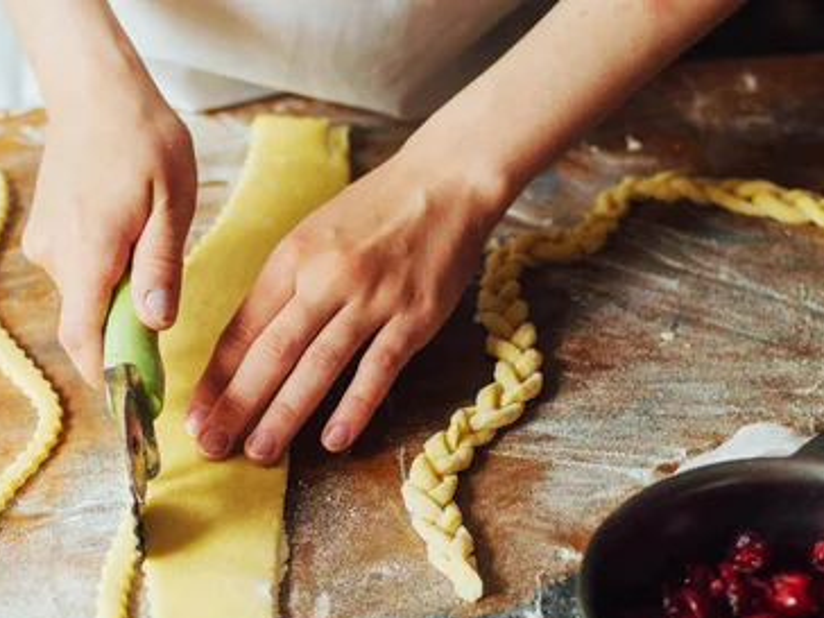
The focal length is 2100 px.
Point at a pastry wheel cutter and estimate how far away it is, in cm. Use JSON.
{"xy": [134, 390], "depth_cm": 103.0}
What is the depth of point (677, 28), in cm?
113.5
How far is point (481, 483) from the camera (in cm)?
107.7
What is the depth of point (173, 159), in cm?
111.7
